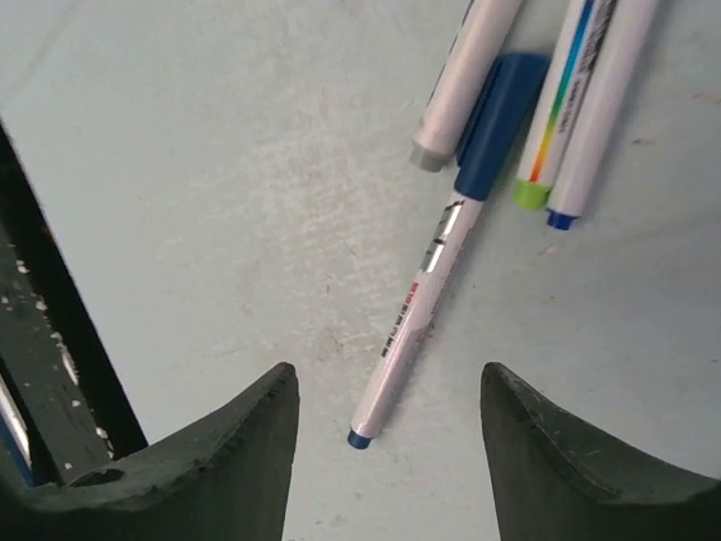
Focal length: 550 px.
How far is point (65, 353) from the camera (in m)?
0.242
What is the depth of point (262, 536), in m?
0.106
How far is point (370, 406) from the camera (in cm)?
19.4
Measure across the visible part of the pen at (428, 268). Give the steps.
Physical size ~ 13.8 cm
Edges: (349, 442), (527, 54)
Size in the image = sqrt((527 - 349)**2 + (442 - 54)**2) = 427 px
